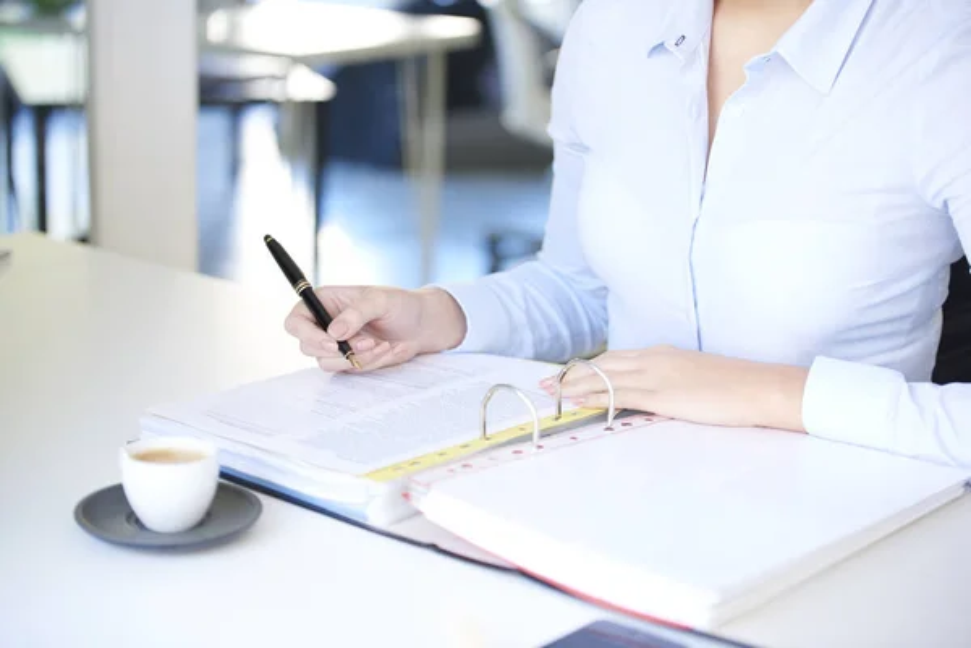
What is the true length of the gray saucer at <131, 530>, not its size in pixels? -> 0.4 feet
How about the shirt cuff at <850, 402>, does it exceed 0.5 feet across? -> no
Teleop here, how wide is the white coffee cup at <170, 481> so I can set the jaws? -> 0.2 feet
Straight-line distance, the shirt cuff at <850, 402> to the white coffee cup at <170, 481>? -> 1.6 feet
Is the width of the black fountain pen at <306, 294> above 0.09 feet? -> no
